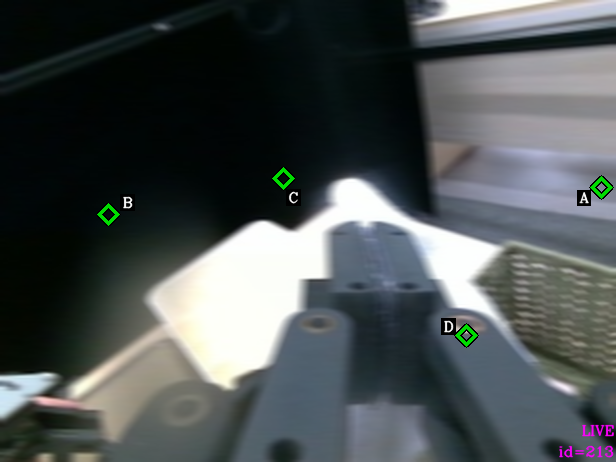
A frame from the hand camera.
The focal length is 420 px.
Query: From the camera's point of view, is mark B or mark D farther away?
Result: Mark B is further away.
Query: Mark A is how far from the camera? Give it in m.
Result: About 1.55 m from the camera.
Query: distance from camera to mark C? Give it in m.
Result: About 1.66 m from the camera.
